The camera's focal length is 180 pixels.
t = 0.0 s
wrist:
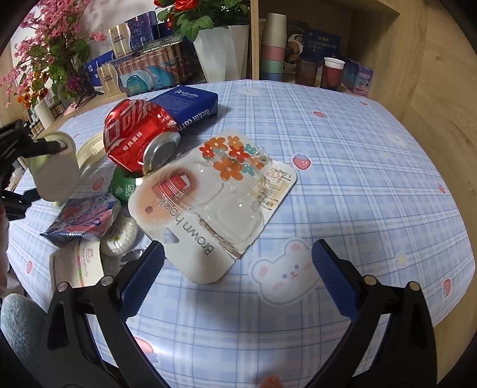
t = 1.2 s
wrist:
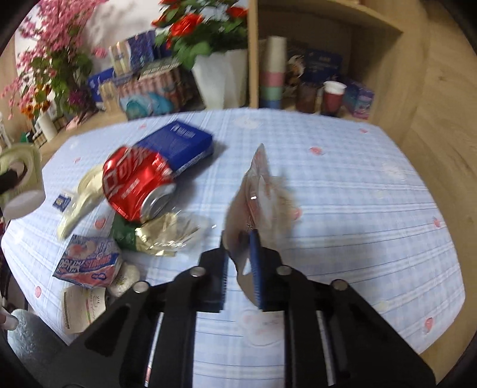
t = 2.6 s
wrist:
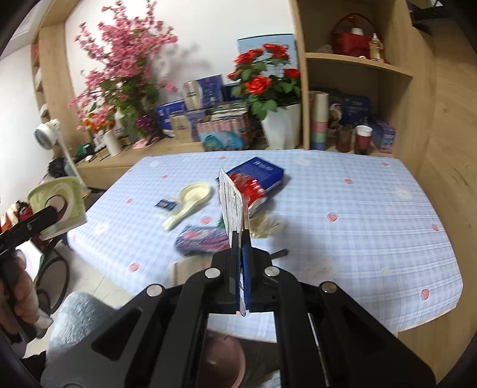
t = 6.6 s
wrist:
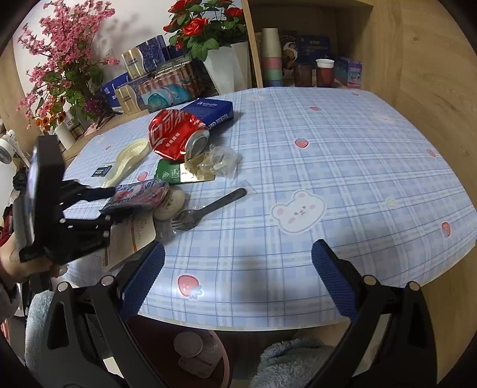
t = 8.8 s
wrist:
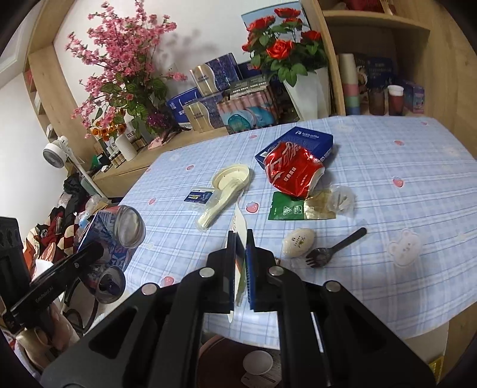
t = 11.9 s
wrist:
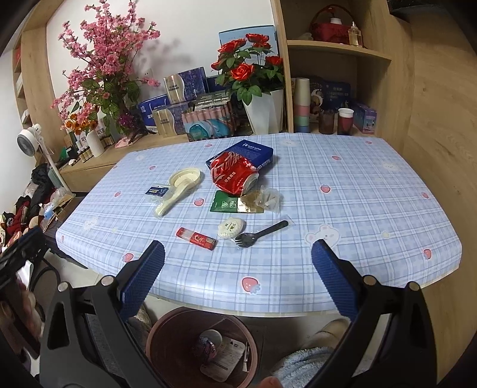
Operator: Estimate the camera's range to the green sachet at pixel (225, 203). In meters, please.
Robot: 0.39
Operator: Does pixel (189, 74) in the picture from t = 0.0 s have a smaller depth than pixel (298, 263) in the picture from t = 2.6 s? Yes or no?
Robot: no
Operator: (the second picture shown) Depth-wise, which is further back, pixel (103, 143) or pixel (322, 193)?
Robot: pixel (103, 143)
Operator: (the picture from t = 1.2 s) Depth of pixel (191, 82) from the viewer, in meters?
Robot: 0.57
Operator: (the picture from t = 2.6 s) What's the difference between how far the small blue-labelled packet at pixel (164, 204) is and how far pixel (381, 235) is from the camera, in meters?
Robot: 0.16
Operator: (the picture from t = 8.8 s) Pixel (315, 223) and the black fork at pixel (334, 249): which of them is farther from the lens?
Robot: pixel (315, 223)
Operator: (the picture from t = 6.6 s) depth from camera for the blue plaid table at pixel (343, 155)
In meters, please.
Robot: 0.26
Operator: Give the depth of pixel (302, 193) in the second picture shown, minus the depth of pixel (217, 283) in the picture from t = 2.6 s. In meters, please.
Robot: 0.19
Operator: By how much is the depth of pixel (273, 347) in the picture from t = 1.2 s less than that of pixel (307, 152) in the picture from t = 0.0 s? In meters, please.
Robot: 0.11
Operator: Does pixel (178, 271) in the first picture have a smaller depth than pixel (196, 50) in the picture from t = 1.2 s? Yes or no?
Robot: yes
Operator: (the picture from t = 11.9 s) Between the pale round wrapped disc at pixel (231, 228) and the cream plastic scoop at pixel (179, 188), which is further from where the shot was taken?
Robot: cream plastic scoop
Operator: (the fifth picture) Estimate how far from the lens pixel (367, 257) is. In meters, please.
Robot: 0.19
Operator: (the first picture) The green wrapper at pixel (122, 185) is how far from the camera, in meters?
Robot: 0.19
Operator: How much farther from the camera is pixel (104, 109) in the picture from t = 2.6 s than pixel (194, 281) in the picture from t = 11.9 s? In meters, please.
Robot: 0.42
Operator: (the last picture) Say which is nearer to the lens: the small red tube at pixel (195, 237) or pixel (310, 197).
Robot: small red tube at pixel (195, 237)
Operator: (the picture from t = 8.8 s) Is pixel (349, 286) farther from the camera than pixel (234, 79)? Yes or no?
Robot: no
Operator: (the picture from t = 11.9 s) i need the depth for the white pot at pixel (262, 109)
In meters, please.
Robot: 0.64
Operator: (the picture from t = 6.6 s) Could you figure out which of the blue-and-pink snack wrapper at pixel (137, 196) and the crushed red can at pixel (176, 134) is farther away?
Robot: crushed red can
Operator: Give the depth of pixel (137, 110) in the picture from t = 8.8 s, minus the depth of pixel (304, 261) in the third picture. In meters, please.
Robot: 0.64
